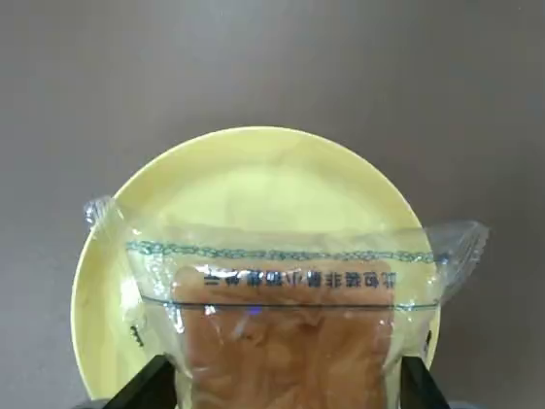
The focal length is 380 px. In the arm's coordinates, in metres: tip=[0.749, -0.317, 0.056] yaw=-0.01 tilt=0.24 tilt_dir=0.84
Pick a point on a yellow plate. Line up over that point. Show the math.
Yellow plate: pixel (251, 175)
Where the gripper would land: (290, 360)
Error right in the picture: about -0.018 m
Error up in the picture: about 0.088 m
Picture right, in the arm's axes = (cos(yaw), sin(yaw)) = (cos(-0.01), sin(-0.01)) = (1.000, -0.010)
Picture up, in the arm's axes = (-sin(yaw), cos(yaw)) = (0.010, 1.000)
Move = error right * picture right + error up * picture up = -0.018 * (1.000, -0.010) + 0.088 * (0.010, 1.000) = (-0.017, 0.088) m
Target = tip + move = (0.749, -0.317) + (-0.017, 0.088) = (0.732, -0.229) m
Length of the move = sqrt((-0.017)^2 + 0.088^2) = 0.090 m
Lined up already (within 0.02 m)? 0.090 >= 0.02, so no
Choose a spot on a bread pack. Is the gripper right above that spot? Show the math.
Bread pack: pixel (286, 320)
Where the gripper would land: (290, 360)
Error right in the picture: about -0.004 m
Error up in the picture: about 0.021 m
Picture right, in the arm's axes = (cos(yaw), sin(yaw)) = (cos(-0.01), sin(-0.01)) = (1.000, -0.010)
Picture up, in the arm's axes = (-sin(yaw), cos(yaw)) = (0.010, 1.000)
Move = error right * picture right + error up * picture up = -0.004 * (1.000, -0.010) + 0.021 * (0.010, 1.000) = (-0.004, 0.021) m
Target = tip + move = (0.749, -0.317) + (-0.004, 0.021) = (0.745, -0.296) m
Length of the move = sqrt((-0.004)^2 + 0.021^2) = 0.021 m
Lined up (within 0.02 m)? 0.021 >= 0.02, so no
